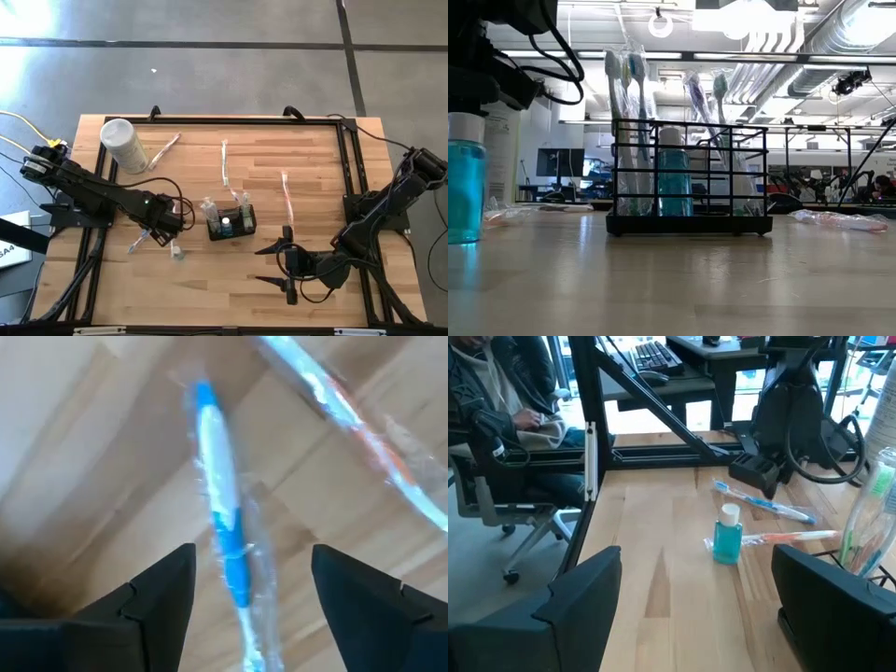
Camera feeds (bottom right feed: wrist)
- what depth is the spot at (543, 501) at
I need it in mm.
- roughly 1176 mm
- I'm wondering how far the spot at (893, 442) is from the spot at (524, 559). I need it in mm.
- roughly 1617 mm
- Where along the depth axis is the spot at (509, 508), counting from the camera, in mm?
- roughly 1241 mm
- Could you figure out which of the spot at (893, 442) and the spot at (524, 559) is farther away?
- the spot at (524, 559)
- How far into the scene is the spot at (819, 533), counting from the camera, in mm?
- roughly 461 mm
